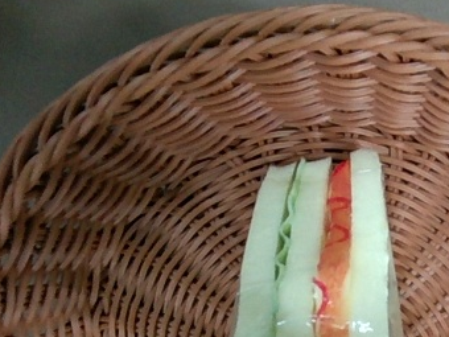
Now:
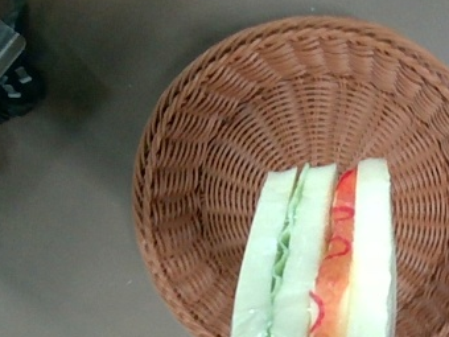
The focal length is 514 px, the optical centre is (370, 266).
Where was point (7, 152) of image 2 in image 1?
out of view
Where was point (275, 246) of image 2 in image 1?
moved
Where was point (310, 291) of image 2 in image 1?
moved
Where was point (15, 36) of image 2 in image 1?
out of view
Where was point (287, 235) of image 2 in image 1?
moved
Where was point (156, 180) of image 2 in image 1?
out of view
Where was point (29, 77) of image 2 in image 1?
out of view
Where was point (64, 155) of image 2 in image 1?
out of view
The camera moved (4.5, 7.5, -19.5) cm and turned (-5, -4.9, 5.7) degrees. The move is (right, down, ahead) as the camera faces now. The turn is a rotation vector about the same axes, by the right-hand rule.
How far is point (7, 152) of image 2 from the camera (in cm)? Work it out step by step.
Match in image 1: out of view, so can't triangulate
Depth ~ 44.3 cm
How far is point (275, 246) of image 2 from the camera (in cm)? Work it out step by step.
Match in image 1: it moved, so can't triangulate
Depth ~ 15.8 cm
